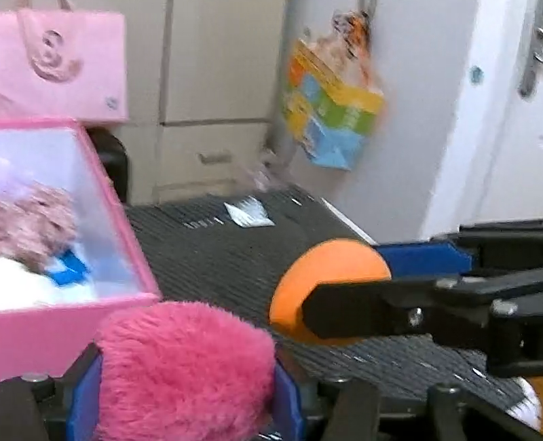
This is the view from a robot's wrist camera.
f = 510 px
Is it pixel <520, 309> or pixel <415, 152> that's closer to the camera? pixel <520, 309>
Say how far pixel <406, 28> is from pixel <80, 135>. 794 mm
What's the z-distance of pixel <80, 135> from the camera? 413 mm
